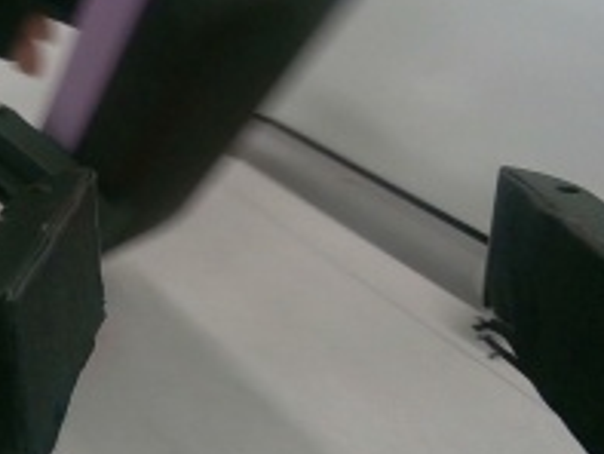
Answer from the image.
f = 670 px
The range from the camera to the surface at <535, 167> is 221 mm.
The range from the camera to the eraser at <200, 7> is 125 mm.
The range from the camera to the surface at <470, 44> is 237 mm.
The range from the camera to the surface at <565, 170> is 215 mm.
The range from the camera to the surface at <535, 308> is 95 mm.
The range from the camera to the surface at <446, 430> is 211 mm.
